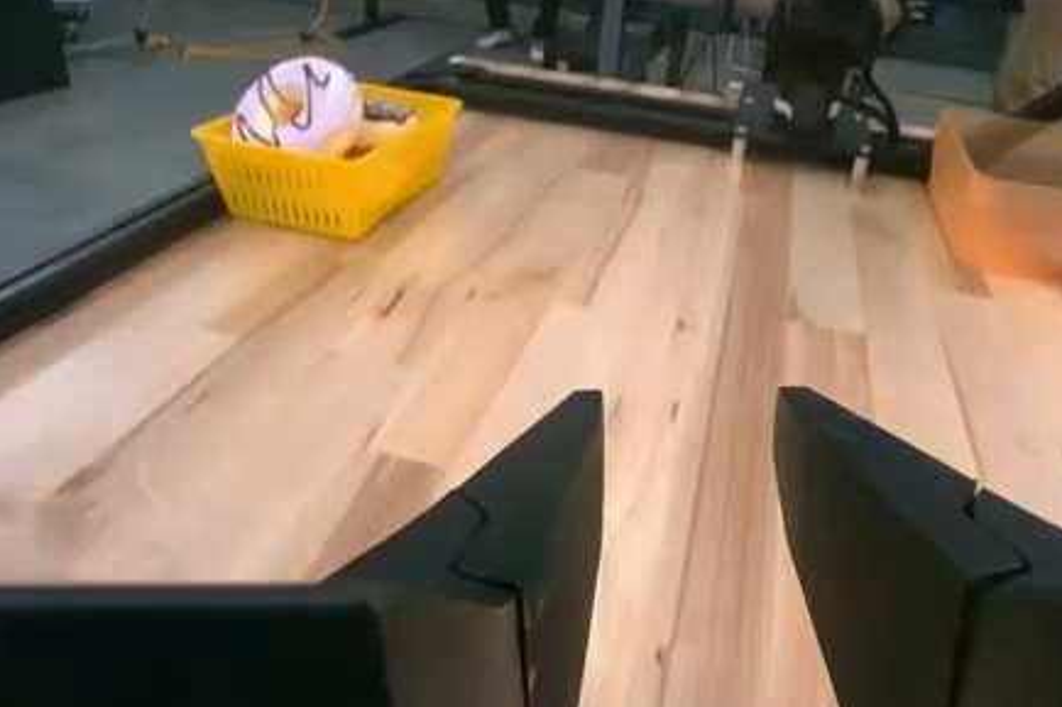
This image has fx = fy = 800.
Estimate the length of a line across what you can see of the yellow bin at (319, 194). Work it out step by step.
Actual span ≈ 15.8 cm
Edge pixels: (222, 193), (448, 140)
Span in pixels = √((448 - 222)² + (193 - 140)²) = 232 px
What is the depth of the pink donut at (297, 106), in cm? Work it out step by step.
Actual span ≈ 6.8 cm
Edge pixels: (244, 94), (358, 110)
Span in pixels = √((358 - 244)² + (110 - 94)²) = 115 px
Depth = focal length × actual span / span in pixels = 800 × 6.8 / 115 = 47.3 cm
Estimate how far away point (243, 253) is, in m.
0.47
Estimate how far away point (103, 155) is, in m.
2.62
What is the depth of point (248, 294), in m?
0.43
